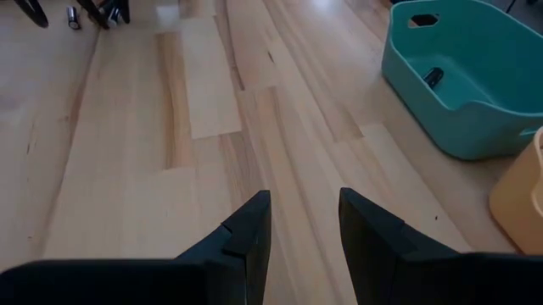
Operator: As a diptych made by cutting this image in two, which panel shows the part of the yellow bin at (517, 191), right or left?
A. left B. right
Robot: B
Operator: If the wrist turned the camera toward the battery at (74, 24), would it be turning right or left?
A. right B. left
Robot: B
